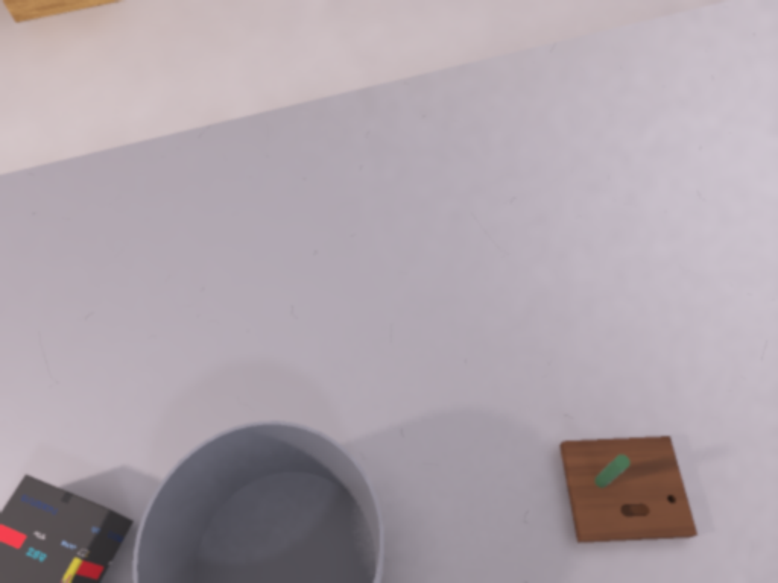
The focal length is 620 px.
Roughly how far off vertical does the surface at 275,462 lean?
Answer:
7°.
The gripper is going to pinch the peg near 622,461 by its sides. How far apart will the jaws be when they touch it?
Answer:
0.7cm.
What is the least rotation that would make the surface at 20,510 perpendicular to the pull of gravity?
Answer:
0°.
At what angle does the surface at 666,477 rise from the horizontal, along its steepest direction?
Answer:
0°.
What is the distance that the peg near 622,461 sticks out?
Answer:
4.1cm.
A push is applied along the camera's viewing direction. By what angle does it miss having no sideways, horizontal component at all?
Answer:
31°.
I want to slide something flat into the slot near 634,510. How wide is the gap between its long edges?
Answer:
0.7cm.
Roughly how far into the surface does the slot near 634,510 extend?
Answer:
0.5cm.
